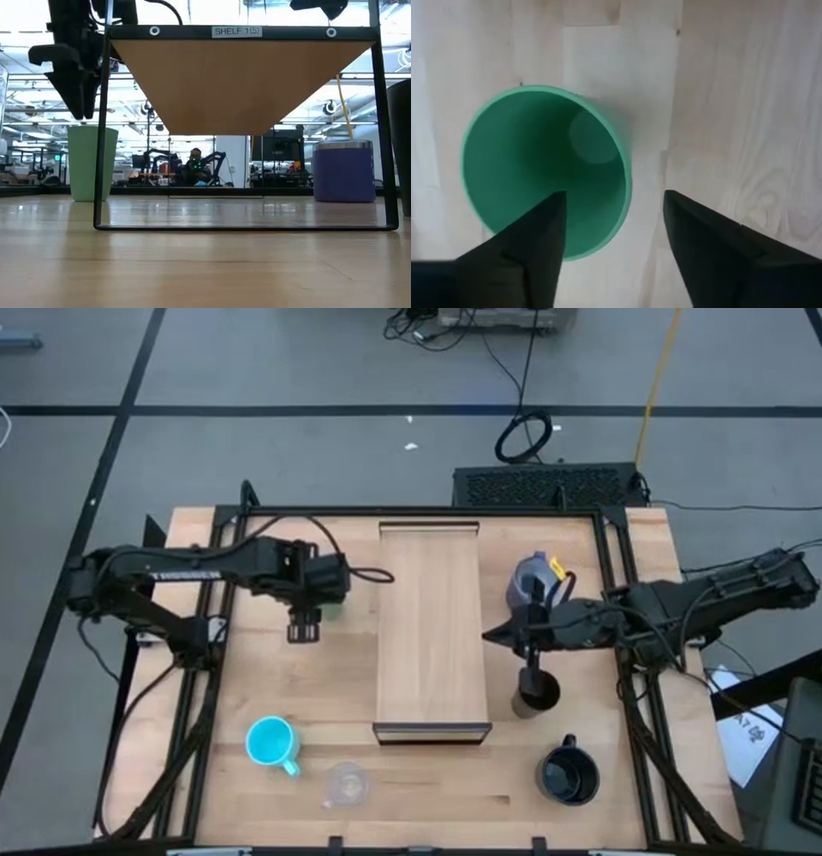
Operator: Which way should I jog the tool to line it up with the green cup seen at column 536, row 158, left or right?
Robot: left
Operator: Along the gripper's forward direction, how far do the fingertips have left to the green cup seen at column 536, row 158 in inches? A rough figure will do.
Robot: 3 inches
